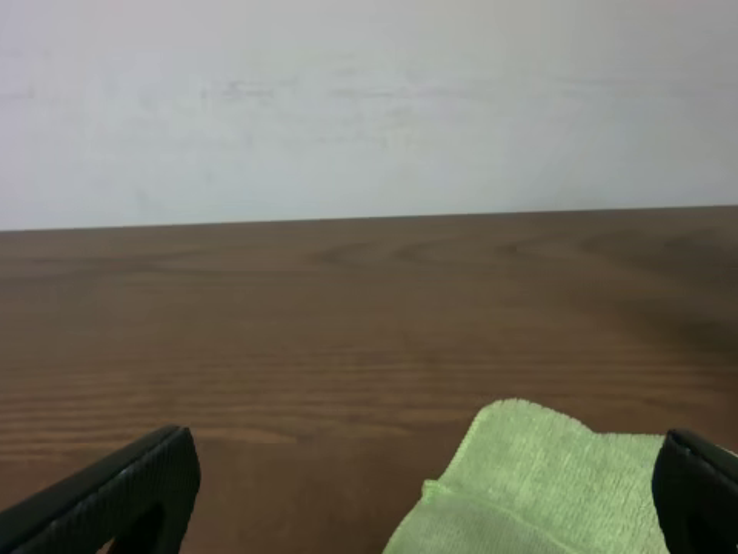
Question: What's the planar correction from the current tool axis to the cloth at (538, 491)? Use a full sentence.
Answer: The in-plane displacement from the gripper axis to the cloth at (538, 491) amounts to 6.8 cm right and 16.3 cm down.

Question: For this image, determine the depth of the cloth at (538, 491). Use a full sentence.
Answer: The cloth at (538, 491) is at a depth of 28.4 cm.

